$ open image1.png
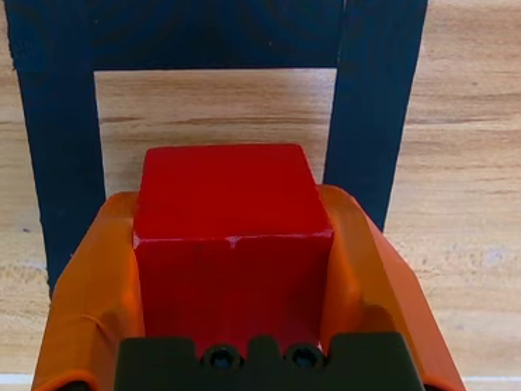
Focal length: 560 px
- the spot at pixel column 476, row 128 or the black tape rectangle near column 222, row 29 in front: the black tape rectangle near column 222, row 29
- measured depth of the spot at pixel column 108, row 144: 5.8 inches
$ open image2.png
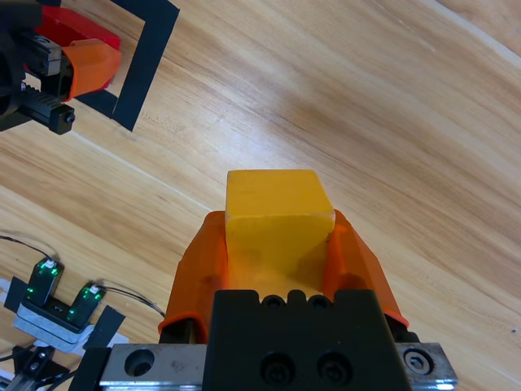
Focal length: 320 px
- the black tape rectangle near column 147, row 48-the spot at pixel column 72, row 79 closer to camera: the spot at pixel column 72, row 79
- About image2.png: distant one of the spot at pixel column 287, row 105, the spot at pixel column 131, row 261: the spot at pixel column 131, row 261
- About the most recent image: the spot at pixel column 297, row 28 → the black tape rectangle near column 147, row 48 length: 4.4 inches
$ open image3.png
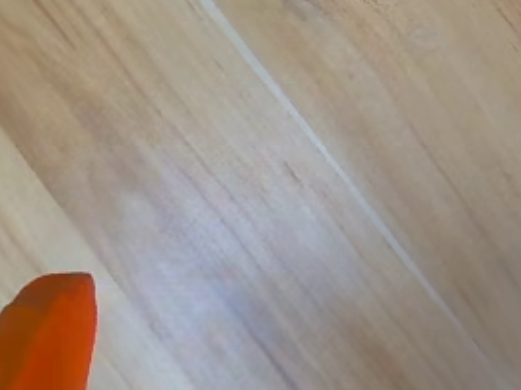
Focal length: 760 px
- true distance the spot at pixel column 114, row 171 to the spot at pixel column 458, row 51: 5.2 inches
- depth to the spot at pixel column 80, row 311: 5.1 inches
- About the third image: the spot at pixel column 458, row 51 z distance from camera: 10.7 inches
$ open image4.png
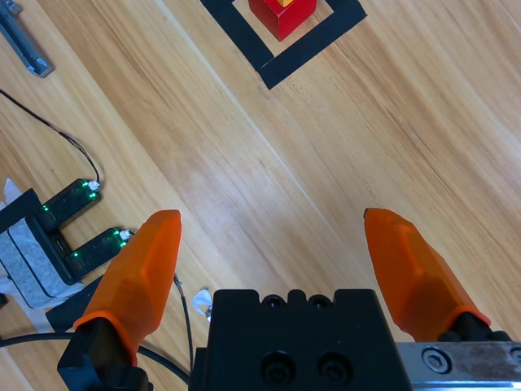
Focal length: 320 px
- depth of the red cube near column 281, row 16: 9.3 inches
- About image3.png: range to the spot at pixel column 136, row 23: 11.3 inches
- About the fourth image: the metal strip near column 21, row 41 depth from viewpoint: 10.9 inches
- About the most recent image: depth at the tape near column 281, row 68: 10.7 inches
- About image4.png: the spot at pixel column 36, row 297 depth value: 10.8 inches
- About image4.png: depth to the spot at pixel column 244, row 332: 2.8 inches
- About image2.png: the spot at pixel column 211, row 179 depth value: 10.9 inches
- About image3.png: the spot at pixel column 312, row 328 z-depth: 10.8 inches
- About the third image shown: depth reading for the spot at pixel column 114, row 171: 11.3 inches
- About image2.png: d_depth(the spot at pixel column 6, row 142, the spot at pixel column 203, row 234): 6.5 inches
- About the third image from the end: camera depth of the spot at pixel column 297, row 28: 8.7 inches
